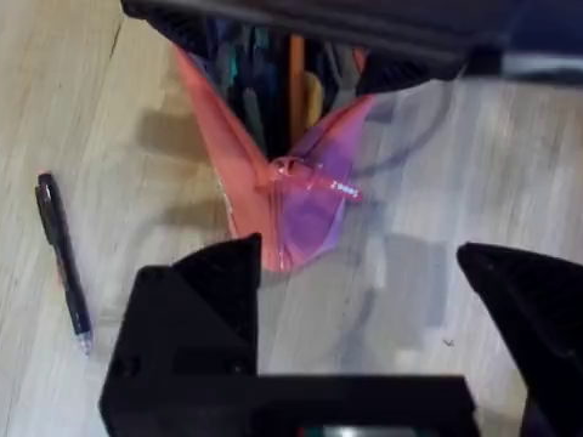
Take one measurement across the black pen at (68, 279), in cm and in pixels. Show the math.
True size ≈ 14.4 cm
Opposite edges: (42, 174), (87, 354)
Size in pixels = sqrt((87 - 42)^2 + (354 - 174)^2) = 186 px
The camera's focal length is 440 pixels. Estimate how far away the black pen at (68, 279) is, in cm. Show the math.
Depth = focal length * true size / size in pixels = 440 * 14.4 / 186 = 34.1 cm
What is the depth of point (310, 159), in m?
0.28
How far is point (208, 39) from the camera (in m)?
0.27
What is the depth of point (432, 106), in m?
0.35
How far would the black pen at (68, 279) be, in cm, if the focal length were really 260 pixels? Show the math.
Depth = focal length * true size / size in pixels = 260 * 14.4 / 186 = 20.1 cm
